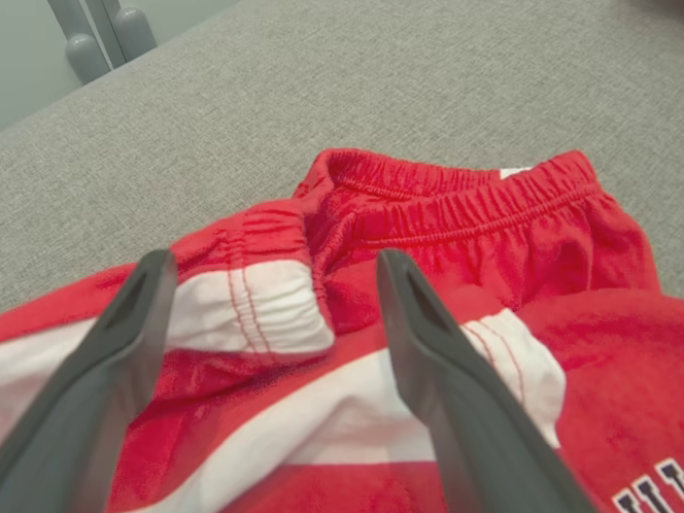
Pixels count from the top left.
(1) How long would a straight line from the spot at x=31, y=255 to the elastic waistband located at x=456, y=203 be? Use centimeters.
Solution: 18 cm
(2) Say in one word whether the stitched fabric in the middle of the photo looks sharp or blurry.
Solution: Sharp
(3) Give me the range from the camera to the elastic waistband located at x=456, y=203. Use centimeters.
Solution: 19 cm
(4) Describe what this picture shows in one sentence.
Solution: Grey gripper fingers are held over crumpled red and white clothing lying on a grey textured surface.
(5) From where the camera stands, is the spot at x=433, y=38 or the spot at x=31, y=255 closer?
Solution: the spot at x=31, y=255
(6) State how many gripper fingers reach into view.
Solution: Two gripper fingers reach into view.
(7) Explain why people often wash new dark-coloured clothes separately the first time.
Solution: Loose dye can come out in the wash and stain other clothes.
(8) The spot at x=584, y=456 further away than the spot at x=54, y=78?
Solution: no
